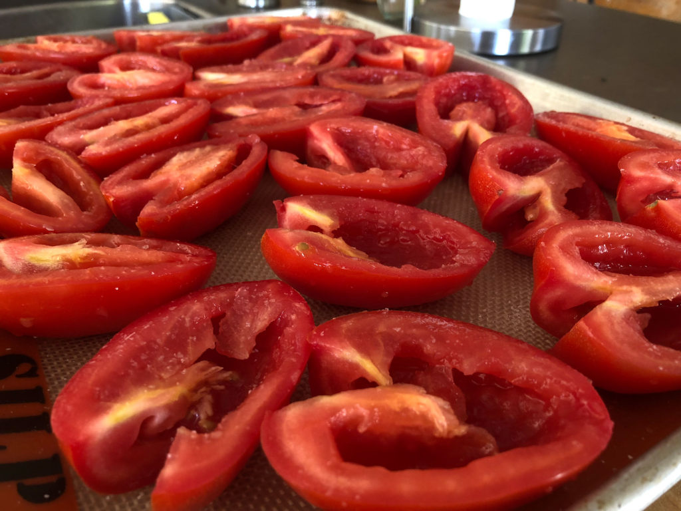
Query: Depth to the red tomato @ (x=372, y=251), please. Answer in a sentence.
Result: The distance from the camera to the red tomato @ (x=372, y=251) comes out to 10.2 inches.
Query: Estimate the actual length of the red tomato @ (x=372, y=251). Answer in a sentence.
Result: Measured end to end, the red tomato @ (x=372, y=251) is approximately 2.8 inches.
